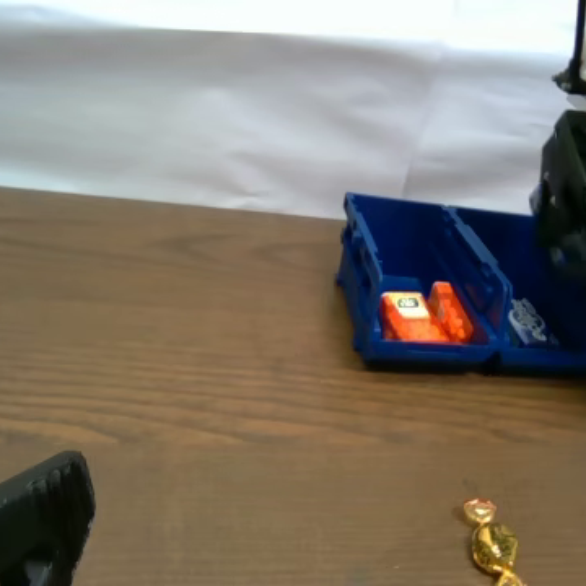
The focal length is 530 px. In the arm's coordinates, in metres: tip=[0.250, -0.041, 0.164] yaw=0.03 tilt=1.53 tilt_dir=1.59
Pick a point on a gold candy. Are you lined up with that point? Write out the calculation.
Gold candy: pixel (494, 544)
Spot straight below the gripper: below the picture
Error right in the picture ≈ 0.106 m
Error up in the picture ≈ 0.116 m
Picture right, in the arm's axes = (cos(yaw), sin(yaw)) = (cos(0.03), sin(0.03)) = (1.000, 0.030)
Picture up, in the arm's axes = (-sin(yaw), cos(yaw)) = (-0.030, 1.000)
Move = error right × picture right + error up × picture up = 0.106 × (1.000, 0.030) + 0.116 × (-0.030, 1.000) = (0.103, 0.119) m
Goal = tip + move = (0.250, -0.041) + (0.103, 0.119) = (0.353, 0.078) m
Distance to move = √(0.103² + 0.119²) = 0.157 m
Lined up (within 0.02 m)? 0.157 ≥ 0.02, so no
